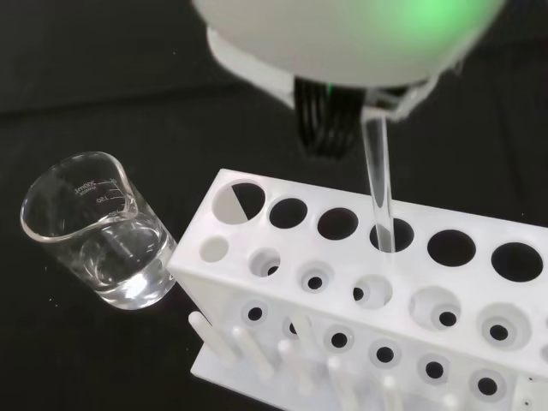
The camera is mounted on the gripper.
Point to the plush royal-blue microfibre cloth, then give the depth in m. Not found
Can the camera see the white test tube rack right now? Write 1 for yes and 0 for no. 1
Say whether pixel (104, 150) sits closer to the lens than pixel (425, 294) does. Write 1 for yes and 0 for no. 0
